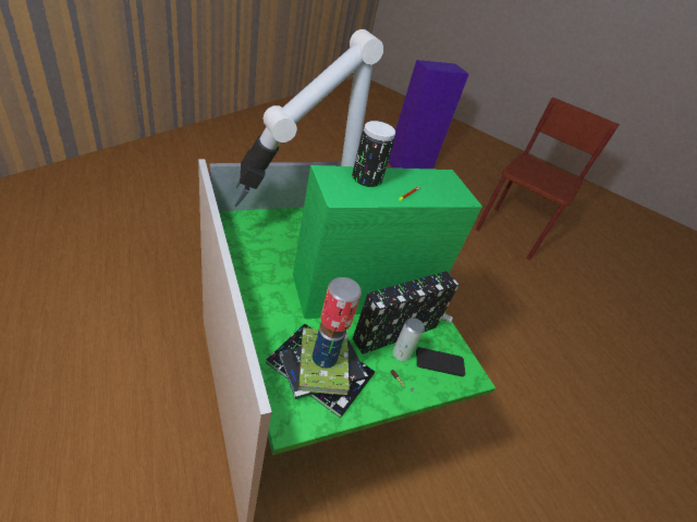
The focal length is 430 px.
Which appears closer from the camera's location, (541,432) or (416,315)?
(416,315)

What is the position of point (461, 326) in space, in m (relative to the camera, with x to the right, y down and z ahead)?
(0.587, 0.343, 2.238)

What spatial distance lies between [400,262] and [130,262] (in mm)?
1517

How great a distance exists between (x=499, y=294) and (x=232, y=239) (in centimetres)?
166.9

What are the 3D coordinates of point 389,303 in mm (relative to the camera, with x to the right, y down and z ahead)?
(104, 109, 1091)

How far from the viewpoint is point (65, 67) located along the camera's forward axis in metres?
2.339

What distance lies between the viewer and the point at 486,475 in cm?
167.2

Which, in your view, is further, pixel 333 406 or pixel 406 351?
pixel 406 351

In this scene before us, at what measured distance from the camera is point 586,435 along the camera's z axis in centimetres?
190.1

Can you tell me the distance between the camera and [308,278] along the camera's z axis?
118.1 centimetres

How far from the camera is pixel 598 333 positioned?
2419 millimetres

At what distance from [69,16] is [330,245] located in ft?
7.188

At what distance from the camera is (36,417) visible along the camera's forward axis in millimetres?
1498

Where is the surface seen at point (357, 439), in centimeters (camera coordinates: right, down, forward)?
(3.6, 69.8, 167.3)

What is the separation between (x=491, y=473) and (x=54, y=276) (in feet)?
6.753

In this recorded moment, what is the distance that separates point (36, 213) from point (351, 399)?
6.789 feet

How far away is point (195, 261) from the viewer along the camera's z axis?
86.51 inches

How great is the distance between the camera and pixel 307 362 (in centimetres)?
108.2

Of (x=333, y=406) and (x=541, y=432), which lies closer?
(x=333, y=406)

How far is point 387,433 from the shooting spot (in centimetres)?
171.8

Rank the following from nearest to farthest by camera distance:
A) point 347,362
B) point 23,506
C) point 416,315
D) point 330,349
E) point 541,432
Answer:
point 330,349, point 347,362, point 416,315, point 23,506, point 541,432

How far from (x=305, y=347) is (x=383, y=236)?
0.352 metres

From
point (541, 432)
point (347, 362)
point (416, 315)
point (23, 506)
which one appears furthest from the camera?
point (541, 432)
